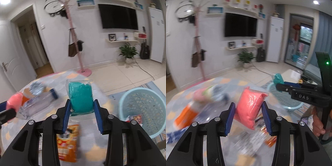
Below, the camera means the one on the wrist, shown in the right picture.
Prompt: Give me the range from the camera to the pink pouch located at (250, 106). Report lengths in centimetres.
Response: 10.9

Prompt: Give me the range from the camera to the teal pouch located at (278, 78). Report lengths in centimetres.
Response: 20.6

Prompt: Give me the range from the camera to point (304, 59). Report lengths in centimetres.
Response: 332.1

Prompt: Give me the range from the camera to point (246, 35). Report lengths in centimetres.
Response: 187.2

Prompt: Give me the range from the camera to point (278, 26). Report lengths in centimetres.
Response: 195.9

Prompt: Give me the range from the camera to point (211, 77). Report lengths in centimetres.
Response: 173.5

